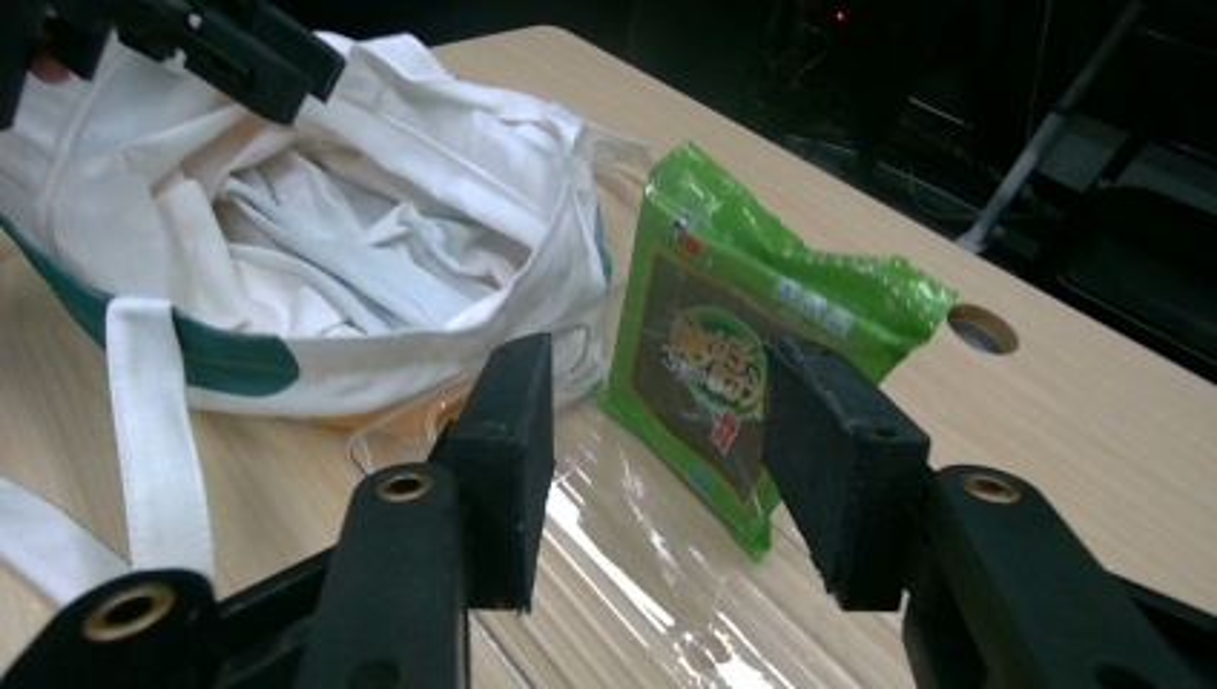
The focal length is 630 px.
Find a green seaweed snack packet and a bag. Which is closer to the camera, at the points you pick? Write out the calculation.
Green seaweed snack packet: at (733, 285), depth ≈ 22.5 cm
Bag: at (302, 265), depth ≈ 34.6 cm
Compare the depths: 22.5 < 34.6
Closer to the camera: green seaweed snack packet
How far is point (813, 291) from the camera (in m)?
0.204
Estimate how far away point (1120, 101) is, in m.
1.213
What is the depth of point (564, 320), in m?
0.275
